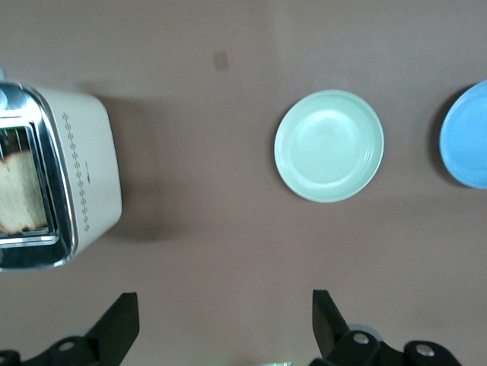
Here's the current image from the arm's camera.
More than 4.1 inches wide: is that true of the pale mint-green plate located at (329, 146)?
Yes

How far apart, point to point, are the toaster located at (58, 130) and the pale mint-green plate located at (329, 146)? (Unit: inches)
17.1

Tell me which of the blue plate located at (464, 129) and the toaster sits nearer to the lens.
toaster

